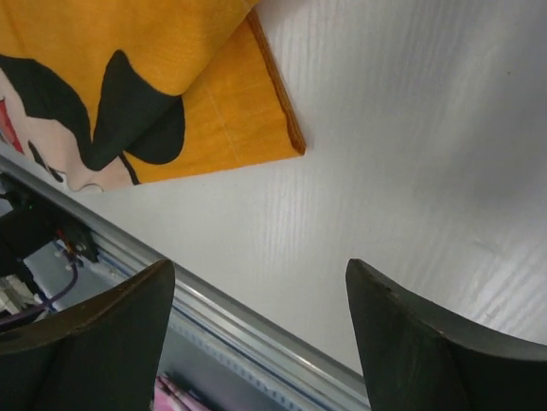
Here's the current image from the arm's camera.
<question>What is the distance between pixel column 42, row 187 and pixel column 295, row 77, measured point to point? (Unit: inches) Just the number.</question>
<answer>17.7</answer>
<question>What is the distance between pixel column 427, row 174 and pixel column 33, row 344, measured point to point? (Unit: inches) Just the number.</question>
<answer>5.9</answer>
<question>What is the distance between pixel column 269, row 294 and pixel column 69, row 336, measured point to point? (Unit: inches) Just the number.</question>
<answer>9.1</answer>
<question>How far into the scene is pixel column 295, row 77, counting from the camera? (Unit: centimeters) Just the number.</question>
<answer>17.0</answer>
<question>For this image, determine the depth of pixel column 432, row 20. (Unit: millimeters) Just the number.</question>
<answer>127</answer>
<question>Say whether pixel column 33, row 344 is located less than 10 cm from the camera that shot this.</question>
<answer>Yes.</answer>
